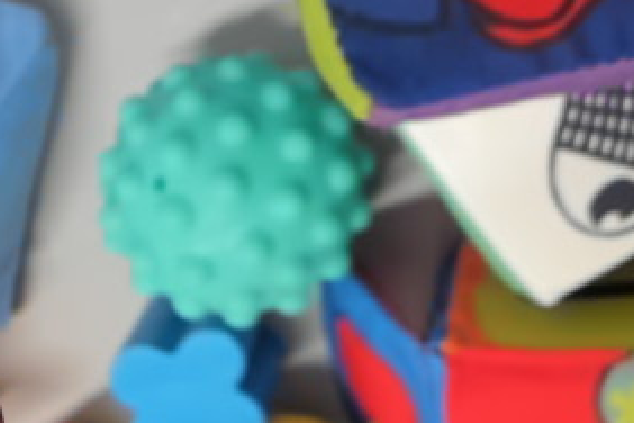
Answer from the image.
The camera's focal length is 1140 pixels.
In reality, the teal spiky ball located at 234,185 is 6.3 centimetres wide.
